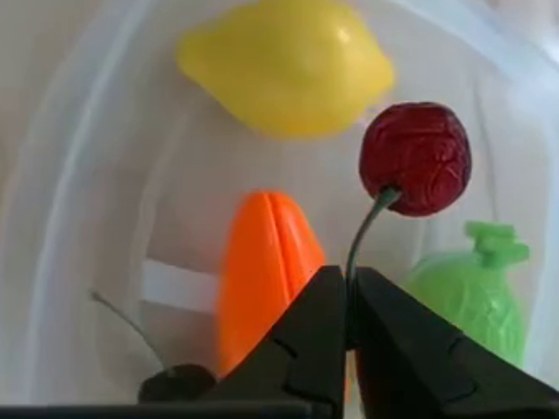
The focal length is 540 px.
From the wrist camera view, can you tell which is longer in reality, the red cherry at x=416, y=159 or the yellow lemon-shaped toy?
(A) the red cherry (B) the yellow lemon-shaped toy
B
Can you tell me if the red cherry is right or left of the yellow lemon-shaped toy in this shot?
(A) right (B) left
A
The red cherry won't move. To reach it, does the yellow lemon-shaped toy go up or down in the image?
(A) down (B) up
A
